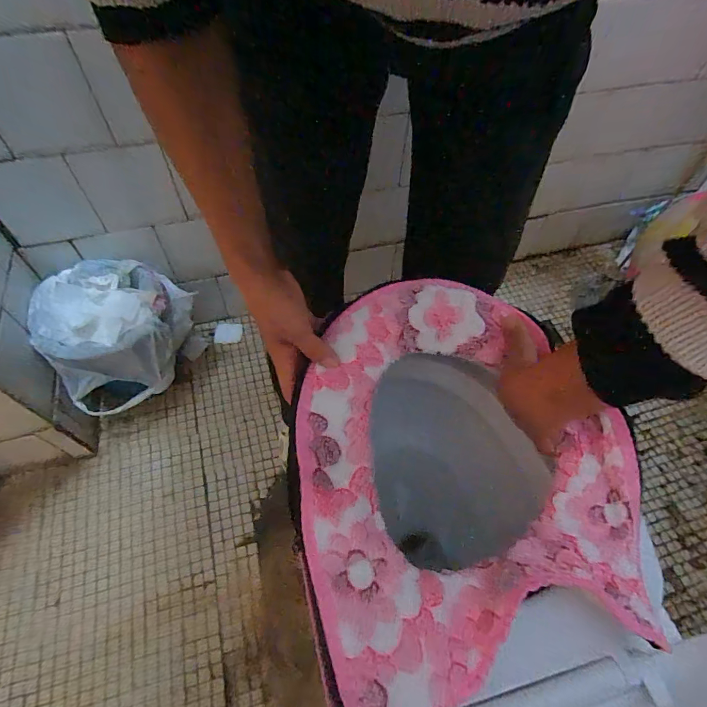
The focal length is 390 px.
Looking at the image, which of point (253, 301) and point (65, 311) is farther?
point (65, 311)

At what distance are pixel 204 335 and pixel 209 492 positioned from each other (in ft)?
1.335

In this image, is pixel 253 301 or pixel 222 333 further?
pixel 222 333

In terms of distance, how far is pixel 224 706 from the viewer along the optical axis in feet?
1.969

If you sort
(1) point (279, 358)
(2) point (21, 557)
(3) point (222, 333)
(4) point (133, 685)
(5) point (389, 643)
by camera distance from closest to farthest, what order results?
1. (5) point (389, 643)
2. (1) point (279, 358)
3. (4) point (133, 685)
4. (2) point (21, 557)
5. (3) point (222, 333)

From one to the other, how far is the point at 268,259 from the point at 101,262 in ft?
2.034

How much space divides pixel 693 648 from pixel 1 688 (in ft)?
3.117

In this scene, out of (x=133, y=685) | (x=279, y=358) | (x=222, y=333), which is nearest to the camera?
(x=279, y=358)

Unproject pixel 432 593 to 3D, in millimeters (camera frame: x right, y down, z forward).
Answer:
(70, 217, 337)

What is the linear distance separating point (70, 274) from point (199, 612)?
0.696 metres

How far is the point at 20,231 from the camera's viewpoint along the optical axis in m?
0.727

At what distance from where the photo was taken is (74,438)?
30.91 inches

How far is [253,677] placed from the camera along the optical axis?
24.52 inches

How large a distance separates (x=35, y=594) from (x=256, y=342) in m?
0.661

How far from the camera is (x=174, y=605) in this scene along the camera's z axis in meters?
0.675

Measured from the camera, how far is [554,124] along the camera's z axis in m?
0.492

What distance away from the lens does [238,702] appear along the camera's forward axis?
1.977 feet

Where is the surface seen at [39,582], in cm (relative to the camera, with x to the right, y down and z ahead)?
(-58.1, 42.5, 69.0)

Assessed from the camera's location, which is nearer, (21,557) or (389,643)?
(389,643)

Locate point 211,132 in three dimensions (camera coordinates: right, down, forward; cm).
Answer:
(-12.1, -18.5, 34.6)

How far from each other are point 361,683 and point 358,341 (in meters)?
0.299

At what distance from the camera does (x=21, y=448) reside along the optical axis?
0.732 m

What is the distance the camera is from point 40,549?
72.2 cm
